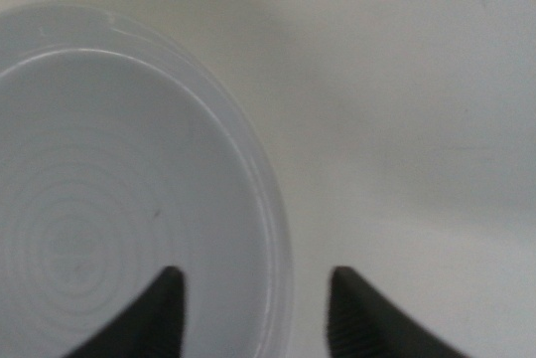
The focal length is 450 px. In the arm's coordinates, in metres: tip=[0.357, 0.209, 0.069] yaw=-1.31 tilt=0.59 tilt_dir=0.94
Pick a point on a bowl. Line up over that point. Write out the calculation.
Bowl: at (73, 219)
Going straight down, the gripper lands at: (307, 276)
Offset right in the image ≈ -0.094 m
Offset up in the image ≈ 0.021 m
Image right, in the arm's axes = (cos(yaw), sin(yaw)) = (cos(-1.31), sin(-1.31)) = (0.258, -0.966)
Image up, in the arm's axes = (-sin(yaw), cos(yaw)) = (0.966, 0.258)
Move = offset right × image right + offset up × image up = -0.094 × (0.258, -0.966) + 0.021 × (0.966, 0.258) = (-0.004, 0.096) m
New position = tip + move = (0.357, 0.209) + (-0.004, 0.096) = (0.353, 0.305) m
Distance to move = √((-0.004)² + 0.096²) = 0.096 m
Lined up before moving (within 0.02 m)? 0.096 ≥ 0.02, so no
